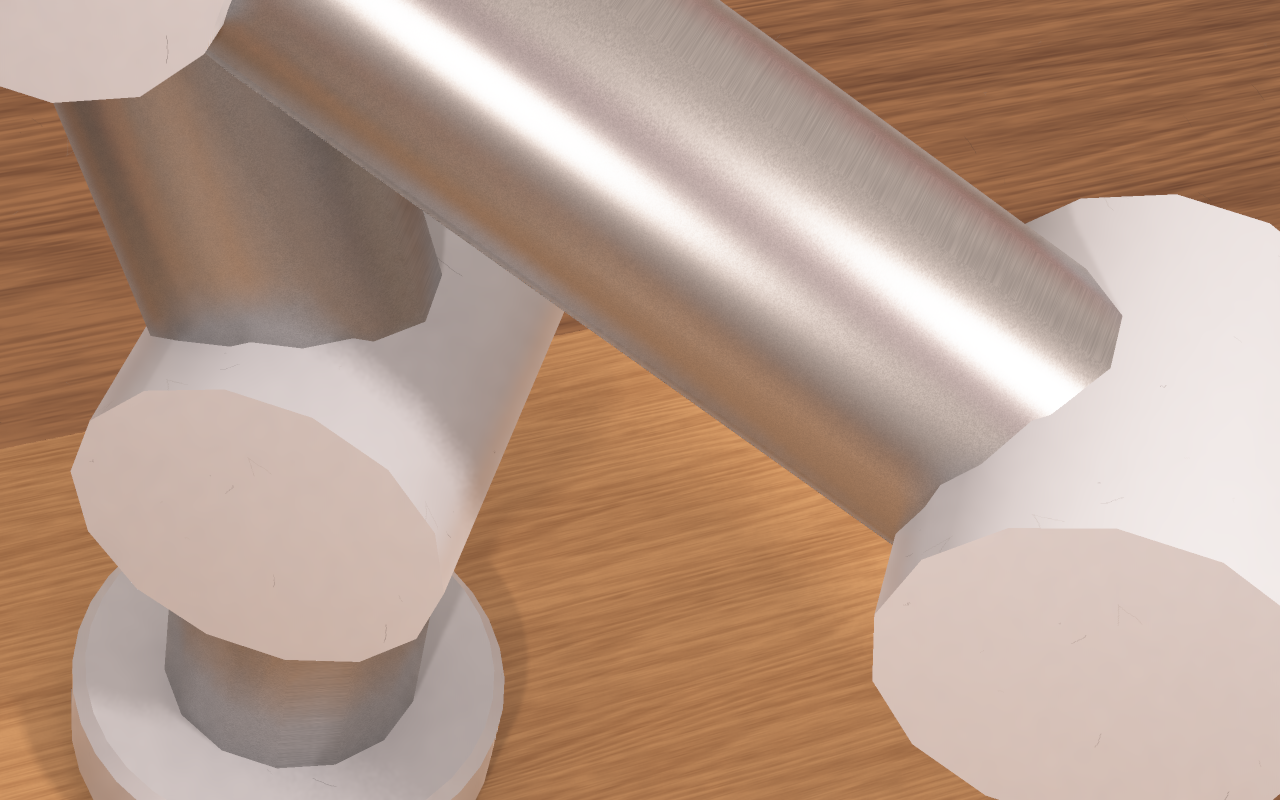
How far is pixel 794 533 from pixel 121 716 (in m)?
0.273

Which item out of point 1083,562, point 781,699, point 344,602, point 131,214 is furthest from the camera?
point 781,699

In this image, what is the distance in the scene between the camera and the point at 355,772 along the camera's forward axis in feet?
2.598

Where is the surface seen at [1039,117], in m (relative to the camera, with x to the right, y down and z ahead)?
(0.378, -0.267, 2.352)

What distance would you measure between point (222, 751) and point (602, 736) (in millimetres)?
140

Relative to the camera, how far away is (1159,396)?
570 millimetres

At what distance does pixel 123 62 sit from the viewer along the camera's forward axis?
1.871 ft

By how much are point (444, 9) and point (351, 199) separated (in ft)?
0.311

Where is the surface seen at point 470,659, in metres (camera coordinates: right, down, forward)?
(-0.056, 0.086, 0.830)

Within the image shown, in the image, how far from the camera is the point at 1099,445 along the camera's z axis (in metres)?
0.561

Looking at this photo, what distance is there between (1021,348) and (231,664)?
0.293 meters

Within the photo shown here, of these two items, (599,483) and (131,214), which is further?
(599,483)

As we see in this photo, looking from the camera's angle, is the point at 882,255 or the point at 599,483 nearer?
the point at 882,255

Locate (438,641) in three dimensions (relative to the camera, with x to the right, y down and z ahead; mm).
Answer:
(-67, 81, 832)

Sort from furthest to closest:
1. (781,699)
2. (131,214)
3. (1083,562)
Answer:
1. (781,699)
2. (131,214)
3. (1083,562)

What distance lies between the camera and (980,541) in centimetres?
55.4

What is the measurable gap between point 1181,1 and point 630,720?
1.815m

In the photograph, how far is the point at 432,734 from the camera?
0.807 m

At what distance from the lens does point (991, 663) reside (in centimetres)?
58.2

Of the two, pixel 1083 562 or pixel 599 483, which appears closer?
pixel 1083 562

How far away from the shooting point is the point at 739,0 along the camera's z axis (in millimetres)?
2388

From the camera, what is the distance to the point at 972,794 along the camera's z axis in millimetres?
873

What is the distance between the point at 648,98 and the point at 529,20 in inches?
1.26
